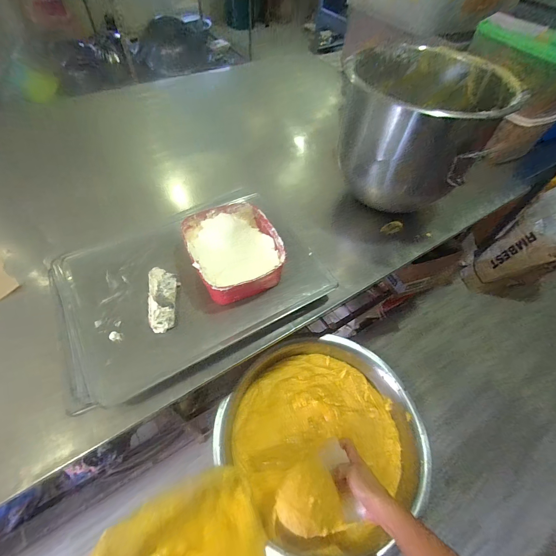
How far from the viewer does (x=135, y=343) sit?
499mm

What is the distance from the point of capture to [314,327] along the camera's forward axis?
1.15m

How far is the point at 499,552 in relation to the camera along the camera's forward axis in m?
1.15

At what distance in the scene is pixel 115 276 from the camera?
57.5cm

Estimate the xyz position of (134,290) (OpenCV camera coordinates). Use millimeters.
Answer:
(-273, 24, 554)

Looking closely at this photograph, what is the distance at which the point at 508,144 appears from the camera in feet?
2.90

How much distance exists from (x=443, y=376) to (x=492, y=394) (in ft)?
0.74

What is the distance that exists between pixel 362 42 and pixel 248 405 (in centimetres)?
133.9

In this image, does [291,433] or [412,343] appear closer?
[291,433]

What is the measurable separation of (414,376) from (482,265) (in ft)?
2.38

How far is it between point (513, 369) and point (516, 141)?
122.9 cm

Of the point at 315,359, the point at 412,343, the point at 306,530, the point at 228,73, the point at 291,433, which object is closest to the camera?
the point at 306,530

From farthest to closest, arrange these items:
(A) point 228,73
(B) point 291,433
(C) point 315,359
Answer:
(A) point 228,73 → (C) point 315,359 → (B) point 291,433

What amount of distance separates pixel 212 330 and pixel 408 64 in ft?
2.52

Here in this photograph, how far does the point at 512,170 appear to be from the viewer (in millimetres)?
862

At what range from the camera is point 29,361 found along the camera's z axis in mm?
515

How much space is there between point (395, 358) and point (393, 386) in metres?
1.09

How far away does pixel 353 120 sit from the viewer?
25.96 inches

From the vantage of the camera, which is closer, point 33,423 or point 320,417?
point 33,423

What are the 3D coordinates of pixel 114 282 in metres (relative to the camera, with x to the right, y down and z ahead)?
(-0.317, 0.008, 0.565)

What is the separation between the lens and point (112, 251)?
62.1 cm

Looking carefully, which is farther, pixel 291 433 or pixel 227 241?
pixel 291 433

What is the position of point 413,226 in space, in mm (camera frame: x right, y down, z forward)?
(349, -133, 751)
